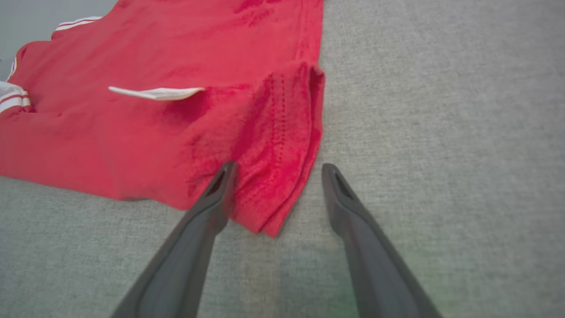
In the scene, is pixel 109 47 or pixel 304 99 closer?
pixel 304 99

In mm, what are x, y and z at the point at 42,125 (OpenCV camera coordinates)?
(-188, -25, 161)

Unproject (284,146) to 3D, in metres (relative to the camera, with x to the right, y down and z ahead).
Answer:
(0.002, -0.005, 0.109)

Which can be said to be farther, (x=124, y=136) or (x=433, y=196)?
(x=124, y=136)

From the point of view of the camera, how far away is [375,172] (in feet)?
0.326

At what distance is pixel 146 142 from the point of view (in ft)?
0.438

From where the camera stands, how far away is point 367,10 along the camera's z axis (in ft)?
0.492

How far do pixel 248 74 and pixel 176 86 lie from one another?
0.166 ft

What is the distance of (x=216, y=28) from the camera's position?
0.565 ft

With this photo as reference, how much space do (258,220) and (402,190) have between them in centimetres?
6.6

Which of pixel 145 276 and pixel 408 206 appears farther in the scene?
pixel 408 206

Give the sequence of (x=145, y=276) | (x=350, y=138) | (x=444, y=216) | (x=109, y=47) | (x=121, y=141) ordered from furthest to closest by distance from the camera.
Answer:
(x=109, y=47) → (x=121, y=141) → (x=350, y=138) → (x=444, y=216) → (x=145, y=276)

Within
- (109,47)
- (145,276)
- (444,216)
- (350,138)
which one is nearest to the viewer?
(145,276)

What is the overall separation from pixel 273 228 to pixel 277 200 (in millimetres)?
13

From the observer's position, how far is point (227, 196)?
89 millimetres

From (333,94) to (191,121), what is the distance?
0.280ft

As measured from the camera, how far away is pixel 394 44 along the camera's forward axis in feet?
0.426

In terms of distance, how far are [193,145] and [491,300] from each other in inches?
5.57

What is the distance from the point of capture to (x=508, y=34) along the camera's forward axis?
117mm

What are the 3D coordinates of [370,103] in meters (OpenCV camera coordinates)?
(0.048, -0.029, 0.115)

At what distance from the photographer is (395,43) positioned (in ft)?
0.427

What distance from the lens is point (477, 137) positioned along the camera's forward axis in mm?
96

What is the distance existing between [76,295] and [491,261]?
7.58 inches
